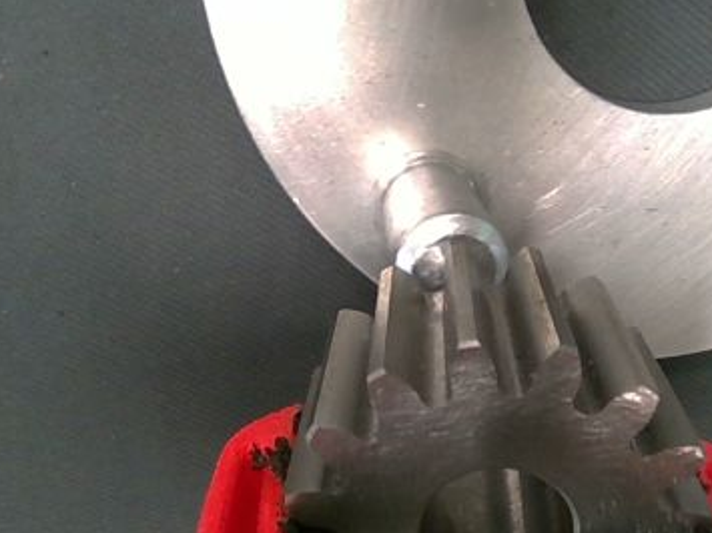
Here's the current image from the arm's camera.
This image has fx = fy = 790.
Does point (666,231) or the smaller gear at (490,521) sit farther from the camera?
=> point (666,231)
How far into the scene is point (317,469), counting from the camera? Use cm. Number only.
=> 7.7
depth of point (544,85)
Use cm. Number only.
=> 11.7
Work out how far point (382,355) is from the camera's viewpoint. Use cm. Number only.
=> 7.3
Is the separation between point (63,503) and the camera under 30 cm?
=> yep
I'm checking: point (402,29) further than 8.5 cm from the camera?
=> yep
